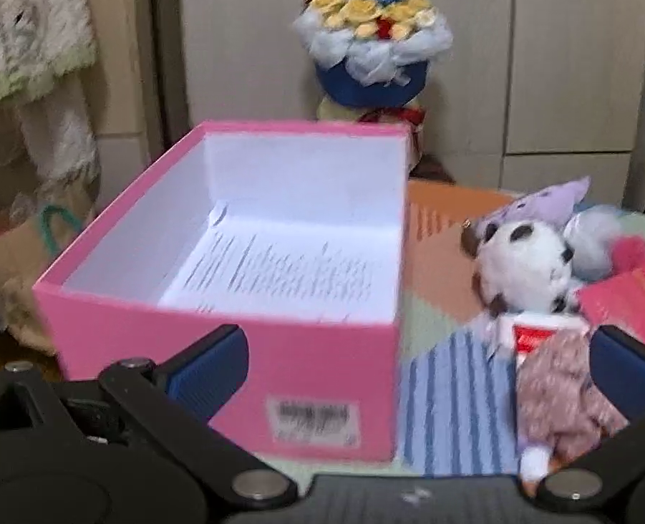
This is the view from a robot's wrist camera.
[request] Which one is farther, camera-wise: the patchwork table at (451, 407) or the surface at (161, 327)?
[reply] the patchwork table at (451, 407)
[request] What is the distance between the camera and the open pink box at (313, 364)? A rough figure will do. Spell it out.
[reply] twenty-six centimetres
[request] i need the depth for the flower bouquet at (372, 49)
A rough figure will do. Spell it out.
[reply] seventy-nine centimetres
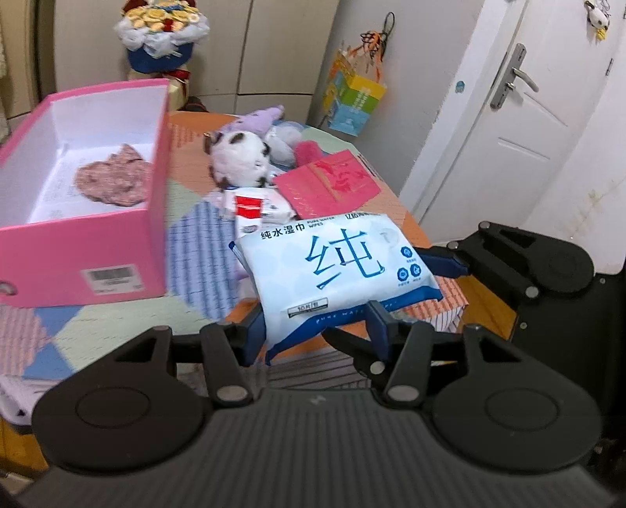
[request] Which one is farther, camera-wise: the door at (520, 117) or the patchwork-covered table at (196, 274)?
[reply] the door
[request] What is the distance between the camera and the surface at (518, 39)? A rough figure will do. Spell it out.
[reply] fifty centimetres
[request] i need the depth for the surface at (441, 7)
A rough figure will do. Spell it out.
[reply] fifty-four centimetres
